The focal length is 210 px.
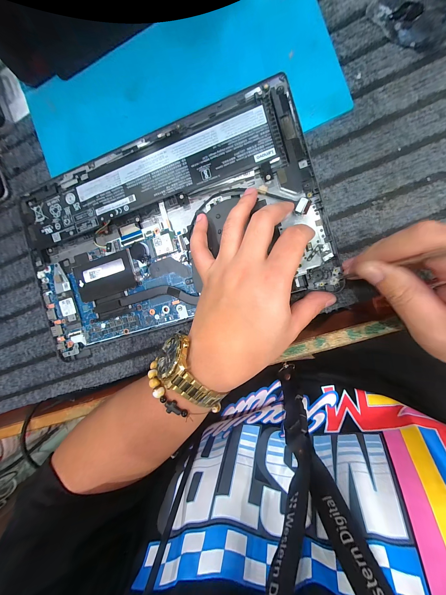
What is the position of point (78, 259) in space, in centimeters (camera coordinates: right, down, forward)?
(-18.3, -4.8, 26.5)

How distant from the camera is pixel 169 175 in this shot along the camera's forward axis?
234 mm

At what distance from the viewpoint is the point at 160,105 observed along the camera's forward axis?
25.8 cm

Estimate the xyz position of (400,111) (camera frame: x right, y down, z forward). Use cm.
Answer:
(17.3, -18.1, 20.4)

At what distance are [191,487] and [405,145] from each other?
389 millimetres

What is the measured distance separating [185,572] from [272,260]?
0.767 ft

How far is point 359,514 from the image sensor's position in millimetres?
167

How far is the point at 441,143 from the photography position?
0.200 m

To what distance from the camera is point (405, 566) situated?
0.141 m

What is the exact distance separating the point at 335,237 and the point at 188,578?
30.4 cm

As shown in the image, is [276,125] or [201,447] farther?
[201,447]

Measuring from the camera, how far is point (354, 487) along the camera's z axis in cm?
18.4

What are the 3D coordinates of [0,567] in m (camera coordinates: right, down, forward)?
(-0.182, 0.220, 0.171)

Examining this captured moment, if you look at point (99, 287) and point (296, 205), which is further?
point (99, 287)

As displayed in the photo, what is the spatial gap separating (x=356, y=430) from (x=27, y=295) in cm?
45.0

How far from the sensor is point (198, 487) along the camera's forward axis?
0.196m

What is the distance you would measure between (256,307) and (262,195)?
134mm

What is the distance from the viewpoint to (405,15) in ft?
0.649

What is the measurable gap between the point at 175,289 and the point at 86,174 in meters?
0.180

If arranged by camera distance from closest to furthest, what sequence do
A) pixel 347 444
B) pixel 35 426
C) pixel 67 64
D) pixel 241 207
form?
pixel 241 207
pixel 347 444
pixel 67 64
pixel 35 426

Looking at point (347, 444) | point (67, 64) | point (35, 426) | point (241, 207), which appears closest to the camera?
point (241, 207)

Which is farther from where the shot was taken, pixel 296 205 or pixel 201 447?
pixel 201 447

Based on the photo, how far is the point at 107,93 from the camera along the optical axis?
0.259 m
